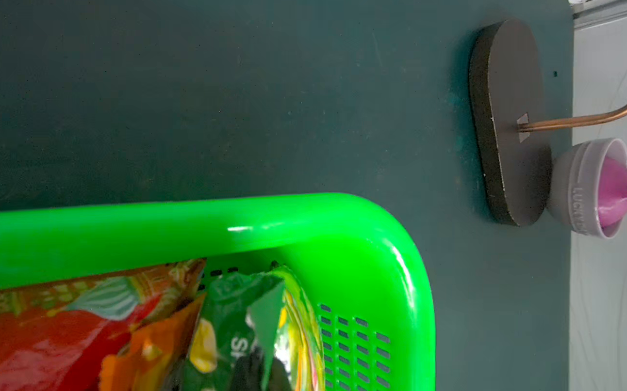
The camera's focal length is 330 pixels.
- What distance separates pixel x=587, y=233 from pixel x=269, y=173 (mm)? A rough figure will do. Spell it out.
- four hundred nine millimetres
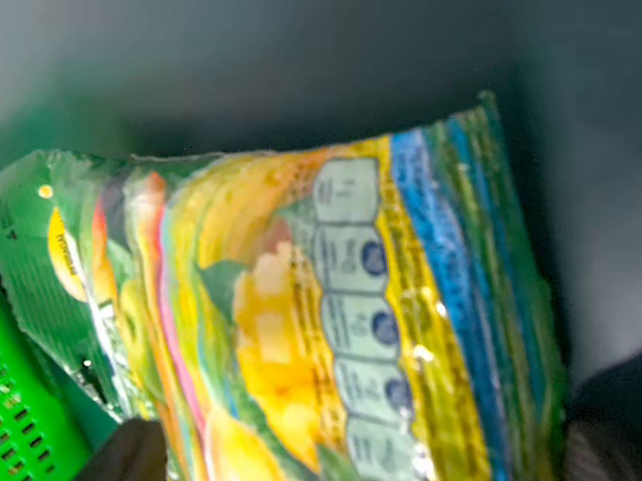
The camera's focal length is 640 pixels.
- What distance separates pixel x=595, y=90 from pixel x=76, y=447 (mm)? A rough figure will do. Spell it out.
- three hundred forty-four millimetres
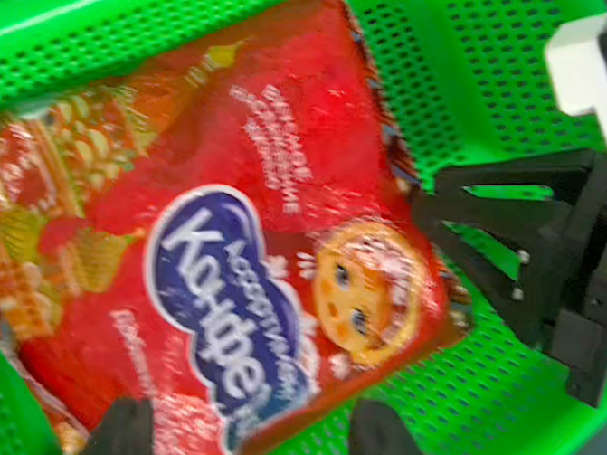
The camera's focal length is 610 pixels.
- What distance separates pixel x=196, y=328 from pixel x=128, y=186 (mm)? A rough figure will do. Spell it out.
- sixty-three millimetres
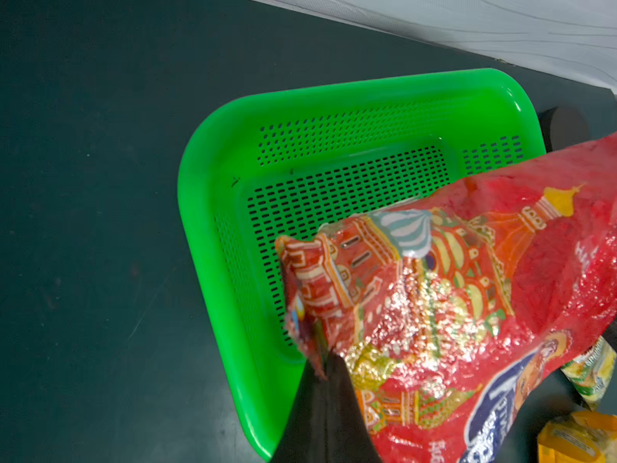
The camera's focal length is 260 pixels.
- What distance separates pixel x=228, y=65 from pixel x=549, y=199 (mm)? A rough figure will do. Spell it out.
- two hundred ninety-eight millimetres
